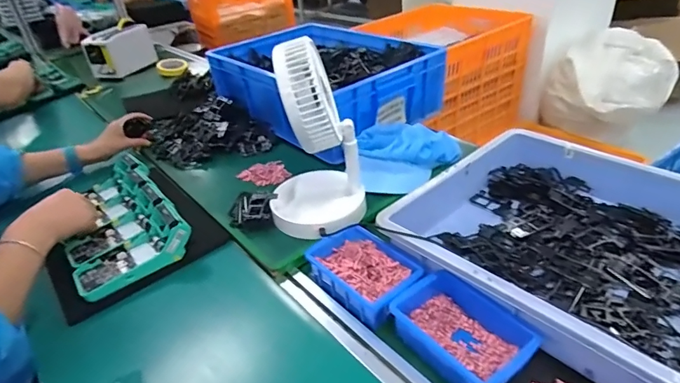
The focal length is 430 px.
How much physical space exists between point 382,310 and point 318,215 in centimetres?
20.0

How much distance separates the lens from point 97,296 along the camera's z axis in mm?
613

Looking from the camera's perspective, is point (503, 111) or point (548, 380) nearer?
point (548, 380)

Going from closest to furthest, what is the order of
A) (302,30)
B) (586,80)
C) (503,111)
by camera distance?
(302,30) < (586,80) < (503,111)

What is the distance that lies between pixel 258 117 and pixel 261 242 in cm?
42.2

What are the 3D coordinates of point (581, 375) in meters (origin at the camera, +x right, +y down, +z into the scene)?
(0.257, 0.195, 0.461)

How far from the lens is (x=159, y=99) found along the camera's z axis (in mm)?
1169

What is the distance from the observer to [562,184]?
2.274 ft

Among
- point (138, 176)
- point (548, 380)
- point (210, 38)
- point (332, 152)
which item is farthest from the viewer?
point (210, 38)

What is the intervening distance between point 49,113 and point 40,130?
12.4 cm

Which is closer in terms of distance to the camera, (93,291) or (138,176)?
(93,291)

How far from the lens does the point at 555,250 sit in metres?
0.59

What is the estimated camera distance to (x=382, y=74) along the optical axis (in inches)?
32.12

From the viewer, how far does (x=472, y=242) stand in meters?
0.63

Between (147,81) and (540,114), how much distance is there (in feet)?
4.43

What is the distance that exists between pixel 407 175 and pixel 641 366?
0.46 metres

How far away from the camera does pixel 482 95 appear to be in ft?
4.56

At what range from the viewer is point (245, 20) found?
8.311 ft

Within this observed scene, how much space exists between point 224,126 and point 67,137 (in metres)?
0.63

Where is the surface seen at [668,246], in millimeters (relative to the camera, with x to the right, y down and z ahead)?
(430, 72, 567)

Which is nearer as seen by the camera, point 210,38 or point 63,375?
point 63,375

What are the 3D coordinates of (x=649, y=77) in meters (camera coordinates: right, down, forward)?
(0.880, -0.323, 1.233)

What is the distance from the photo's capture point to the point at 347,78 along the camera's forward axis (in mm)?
898
